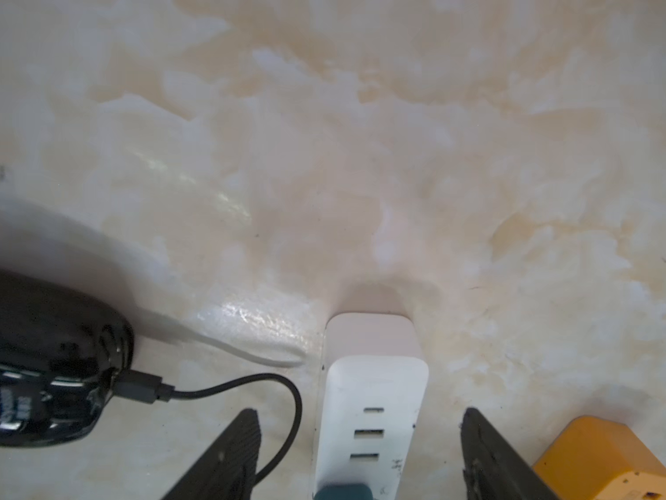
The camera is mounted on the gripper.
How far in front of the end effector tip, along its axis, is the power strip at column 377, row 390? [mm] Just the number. 15
